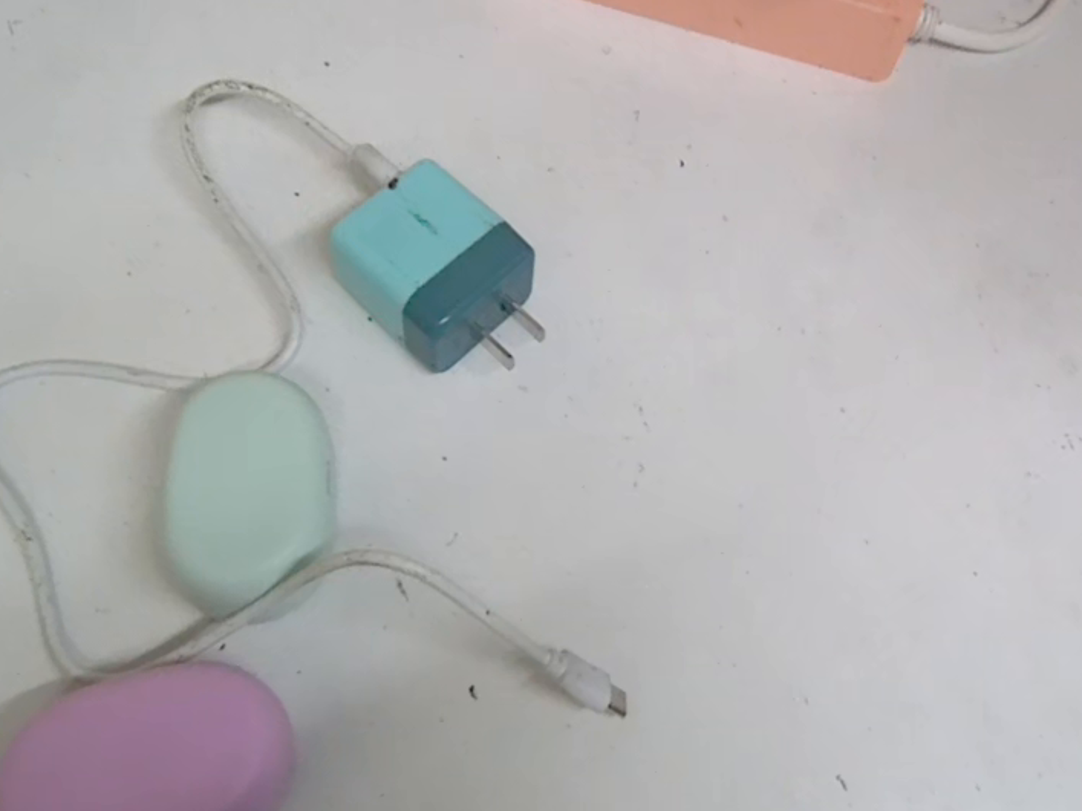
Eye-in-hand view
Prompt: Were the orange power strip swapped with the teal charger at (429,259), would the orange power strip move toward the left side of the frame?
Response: yes

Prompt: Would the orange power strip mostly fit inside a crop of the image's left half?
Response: no

